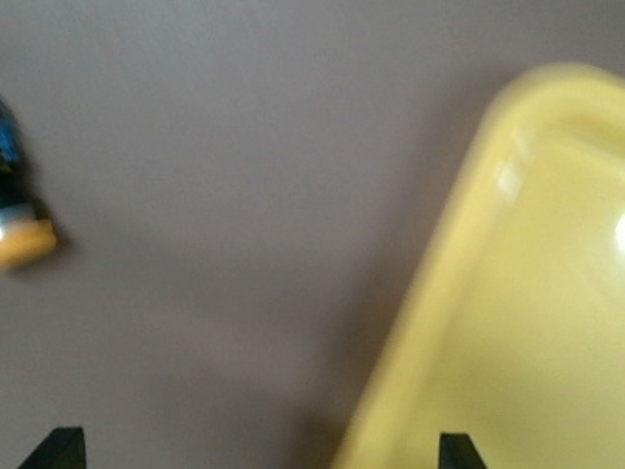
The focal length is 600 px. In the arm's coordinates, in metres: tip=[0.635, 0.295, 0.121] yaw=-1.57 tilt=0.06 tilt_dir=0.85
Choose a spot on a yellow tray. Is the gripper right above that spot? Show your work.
Yellow tray: at (613, 314)
Where the gripper would land: (294, 329)
Gap right in the picture ~ 0.152 m
Gap up in the picture ~ 0.007 m
Picture right, in the arm's axes = (cos(yaw), sin(yaw)) = (cos(-1.57), sin(-1.57)) = (0.001, -1.000)
Picture up, in the arm's axes = (-sin(yaw), cos(yaw)) = (1.000, 0.001)
Move = gap right * picture right + gap up * picture up = 0.152 * (0.001, -1.000) + 0.007 * (1.000, 0.001) = (0.007, -0.152) m
Target = tip + move = (0.635, 0.295) + (0.007, -0.152) = (0.642, 0.143) m
Distance to move = sqrt(0.007**2 + (-0.152)**2) = 0.152 m
Lined up (within 0.02 m)? 0.152 >= 0.02, so no
